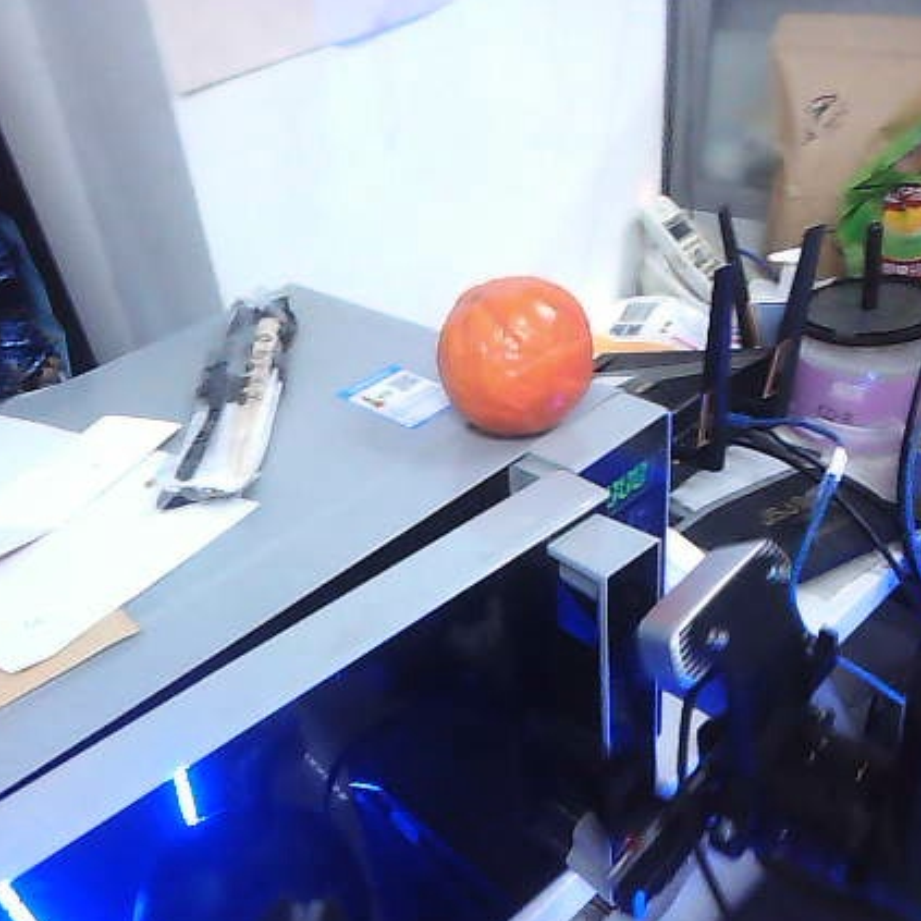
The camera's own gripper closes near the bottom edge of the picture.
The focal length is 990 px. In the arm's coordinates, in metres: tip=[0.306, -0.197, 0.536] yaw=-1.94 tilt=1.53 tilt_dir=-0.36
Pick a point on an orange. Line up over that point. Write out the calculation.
Orange: pixel (514, 355)
Going straight down, the gripper lands: below the image
Gap right in the image: about 0.040 m
Gap up in the image: about 0.361 m
Image right, in the arm's axes = (cos(yaw), sin(yaw)) = (cos(-1.94), sin(-1.94)) = (-0.361, -0.933)
Image up, in the arm's axes = (-sin(yaw), cos(yaw)) = (0.933, -0.361)
Move = gap right * image right + gap up * image up = 0.040 * (-0.361, -0.933) + 0.361 * (0.933, -0.361) = (0.322, -0.168) m
Goal = tip + move = (0.306, -0.197) + (0.322, -0.168) = (0.628, -0.365) m
Length of the move = sqrt(0.322^2 + (-0.168)^2) = 0.363 m
Lined up already (within 0.02 m)? 0.363 >= 0.02, so no
